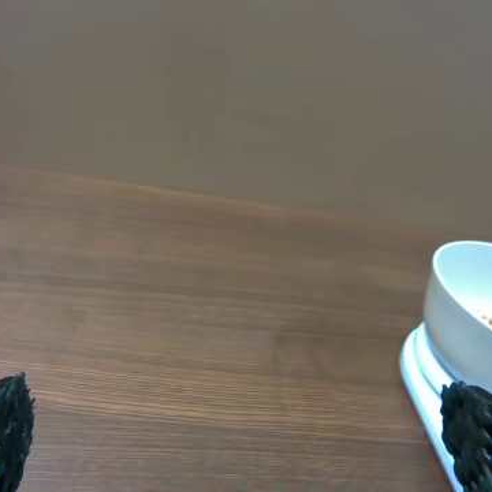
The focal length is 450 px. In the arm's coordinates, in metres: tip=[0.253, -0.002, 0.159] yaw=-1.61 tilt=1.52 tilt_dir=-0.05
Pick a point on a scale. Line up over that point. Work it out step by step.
Scale: pixel (425, 375)
Where the gripper would land: below the picture
Offset right in the picture: about 0.164 m
Offset up in the picture: about 0.180 m
Picture right, in the arm's axes = (cos(yaw), sin(yaw)) = (cos(-1.61), sin(-1.61)) = (-0.039, -0.999)
Picture up, in the arm's axes = (-sin(yaw), cos(yaw)) = (0.999, -0.039)
Move = offset right * picture right + offset up * picture up = 0.164 * (-0.039, -0.999) + 0.180 * (0.999, -0.039) = (0.173, -0.171) m
Goal = tip + move = (0.253, -0.002) + (0.173, -0.171) = (0.426, -0.173) m
Distance to move = sqrt(0.173^2 + (-0.171)^2) = 0.243 m
Lined up before moving (within 0.02 m)? 0.243 >= 0.02, so no
